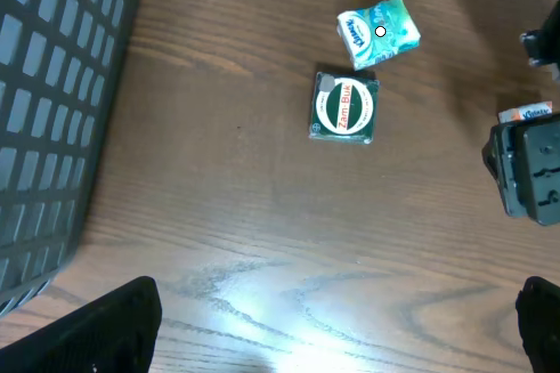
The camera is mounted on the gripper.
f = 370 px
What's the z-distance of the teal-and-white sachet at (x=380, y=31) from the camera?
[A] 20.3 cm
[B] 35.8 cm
[B] 35.8 cm
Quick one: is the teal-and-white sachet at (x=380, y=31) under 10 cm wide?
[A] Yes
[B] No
[A] Yes
